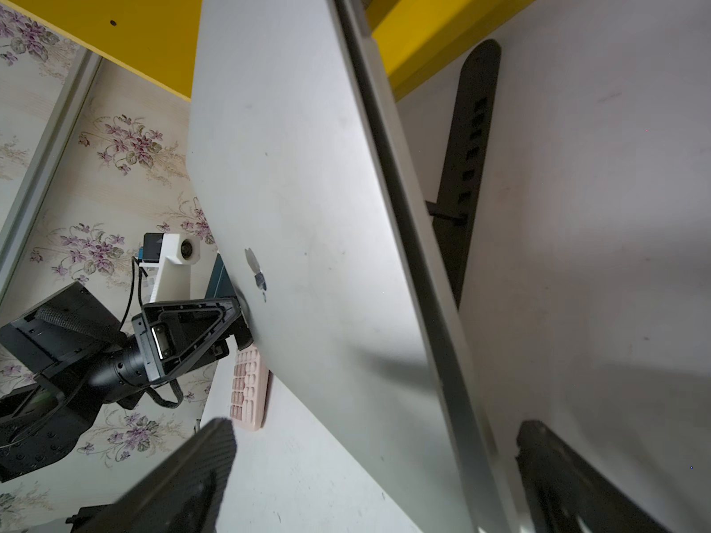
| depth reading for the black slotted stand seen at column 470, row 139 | 18.2 centimeters. |
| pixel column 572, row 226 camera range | 12.3 centimeters. |
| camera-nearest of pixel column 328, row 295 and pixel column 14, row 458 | Pixel column 328, row 295. |
